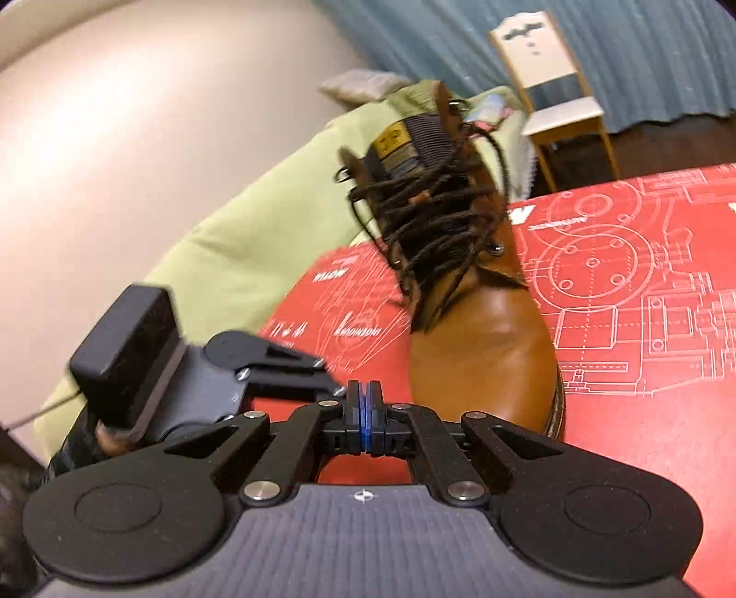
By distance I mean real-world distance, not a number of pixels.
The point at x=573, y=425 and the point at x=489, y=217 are 13.6 centimetres apart.
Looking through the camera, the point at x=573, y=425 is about 16.8 centimetres away.
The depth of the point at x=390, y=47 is 187.4 centimetres.
